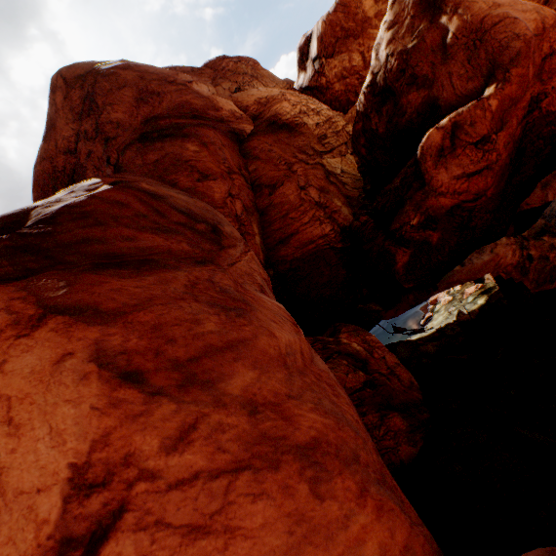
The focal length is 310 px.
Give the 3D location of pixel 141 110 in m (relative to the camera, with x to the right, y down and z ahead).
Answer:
(-8.48, -10.43, 19.92)

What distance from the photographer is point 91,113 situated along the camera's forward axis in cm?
2173

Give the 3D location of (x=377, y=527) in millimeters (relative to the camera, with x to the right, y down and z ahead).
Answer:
(2019, 5030, 6142)

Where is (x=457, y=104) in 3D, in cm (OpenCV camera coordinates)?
(776, -745, 1345)

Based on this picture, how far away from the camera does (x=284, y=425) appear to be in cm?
660

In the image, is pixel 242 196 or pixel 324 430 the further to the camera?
pixel 242 196

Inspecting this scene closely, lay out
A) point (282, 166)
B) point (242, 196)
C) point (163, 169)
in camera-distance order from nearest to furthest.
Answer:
point (163, 169)
point (242, 196)
point (282, 166)

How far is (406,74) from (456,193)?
6.37m

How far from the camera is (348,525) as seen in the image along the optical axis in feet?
19.2

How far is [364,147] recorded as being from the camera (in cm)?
1965

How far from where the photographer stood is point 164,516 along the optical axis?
17.2 ft

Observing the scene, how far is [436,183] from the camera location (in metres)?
13.4

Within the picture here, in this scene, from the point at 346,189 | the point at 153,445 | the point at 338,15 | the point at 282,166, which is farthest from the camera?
the point at 338,15

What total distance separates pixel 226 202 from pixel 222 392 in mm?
13042

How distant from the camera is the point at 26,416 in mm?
5689

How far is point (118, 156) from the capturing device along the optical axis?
1837 centimetres

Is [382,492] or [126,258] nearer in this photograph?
[382,492]

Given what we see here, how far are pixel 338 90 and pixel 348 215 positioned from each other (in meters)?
16.8

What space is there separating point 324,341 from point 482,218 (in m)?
9.86

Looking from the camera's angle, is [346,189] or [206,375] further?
[346,189]

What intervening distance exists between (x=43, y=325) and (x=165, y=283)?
2763 millimetres

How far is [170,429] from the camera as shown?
5879mm

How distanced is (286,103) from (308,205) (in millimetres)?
8286
